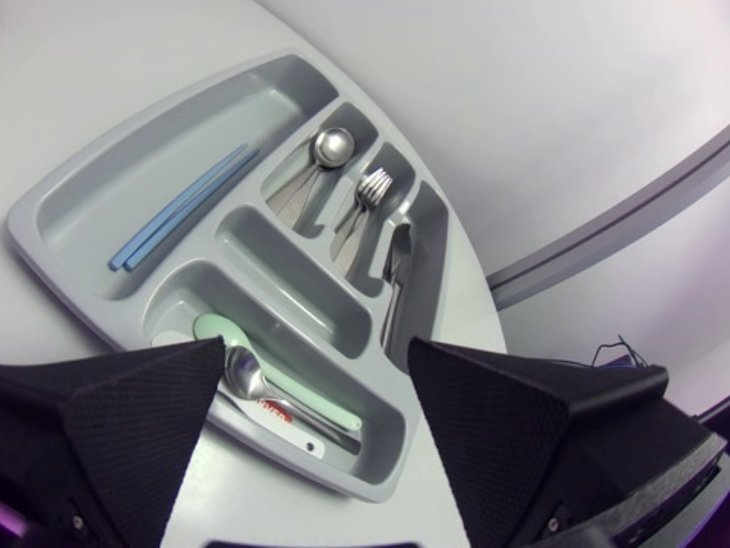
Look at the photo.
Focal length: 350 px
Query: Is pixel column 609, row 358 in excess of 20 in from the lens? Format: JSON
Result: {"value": true}
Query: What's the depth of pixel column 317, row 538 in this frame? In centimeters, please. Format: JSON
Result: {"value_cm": 18.2}
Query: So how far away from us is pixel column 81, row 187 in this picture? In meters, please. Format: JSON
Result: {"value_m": 0.143}
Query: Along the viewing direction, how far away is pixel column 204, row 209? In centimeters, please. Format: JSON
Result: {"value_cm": 22.5}
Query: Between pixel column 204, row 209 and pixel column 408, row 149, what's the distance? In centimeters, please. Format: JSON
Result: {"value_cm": 45.5}
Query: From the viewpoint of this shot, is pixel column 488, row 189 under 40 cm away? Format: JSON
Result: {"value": false}
